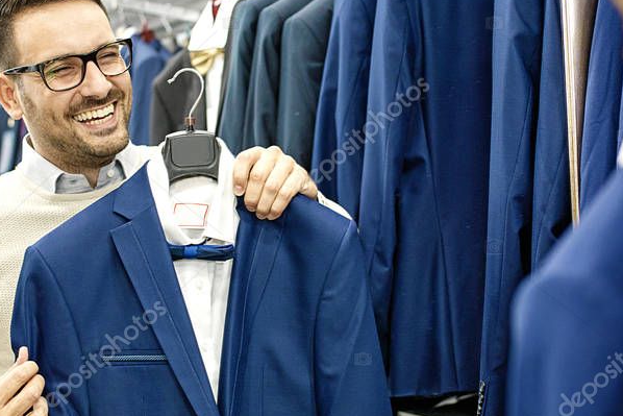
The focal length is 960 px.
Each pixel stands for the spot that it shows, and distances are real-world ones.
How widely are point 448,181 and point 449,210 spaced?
62mm

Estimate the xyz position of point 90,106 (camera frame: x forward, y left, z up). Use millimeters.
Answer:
(1779, 411, 188)

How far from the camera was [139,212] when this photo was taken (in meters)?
1.51

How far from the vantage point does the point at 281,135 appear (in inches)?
93.2

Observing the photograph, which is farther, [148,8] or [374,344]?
[148,8]

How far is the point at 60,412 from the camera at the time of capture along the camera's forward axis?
144 centimetres

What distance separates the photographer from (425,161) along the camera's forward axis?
81.2 inches

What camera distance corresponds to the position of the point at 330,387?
4.98 ft

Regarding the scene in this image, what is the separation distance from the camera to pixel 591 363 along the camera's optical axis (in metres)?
0.54

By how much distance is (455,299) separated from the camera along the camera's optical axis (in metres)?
2.06

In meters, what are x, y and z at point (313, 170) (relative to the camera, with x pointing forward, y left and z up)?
(2.23, 0.00, 0.09)

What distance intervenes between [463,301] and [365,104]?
49 centimetres

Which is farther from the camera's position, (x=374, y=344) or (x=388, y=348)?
(x=388, y=348)

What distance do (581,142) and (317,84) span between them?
0.86 m

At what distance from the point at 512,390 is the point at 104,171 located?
4.41 ft

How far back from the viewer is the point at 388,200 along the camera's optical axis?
2042mm

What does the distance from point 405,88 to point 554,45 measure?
354 mm

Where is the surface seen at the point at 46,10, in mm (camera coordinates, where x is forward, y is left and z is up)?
(1829, 507, 376)

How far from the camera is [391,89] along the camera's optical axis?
6.66 ft

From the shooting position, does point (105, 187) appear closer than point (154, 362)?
No

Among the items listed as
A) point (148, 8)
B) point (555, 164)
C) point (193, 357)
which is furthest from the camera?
point (148, 8)

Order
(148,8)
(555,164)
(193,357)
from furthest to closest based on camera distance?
(148,8)
(555,164)
(193,357)

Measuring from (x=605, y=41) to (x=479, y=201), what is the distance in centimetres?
60
